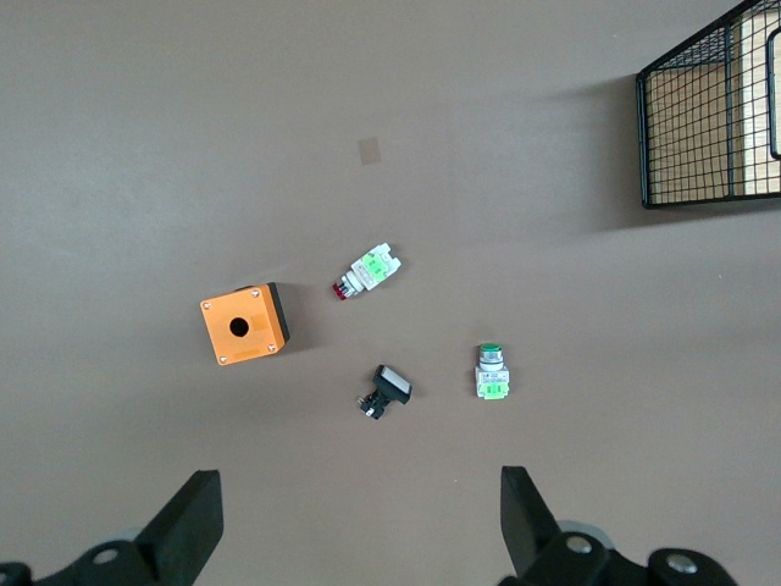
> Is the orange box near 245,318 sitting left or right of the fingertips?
left
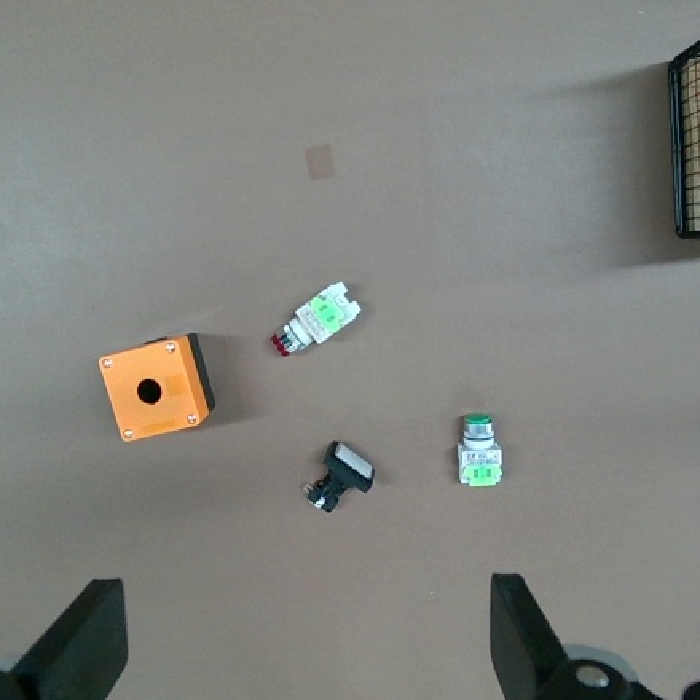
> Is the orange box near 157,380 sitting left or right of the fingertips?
left
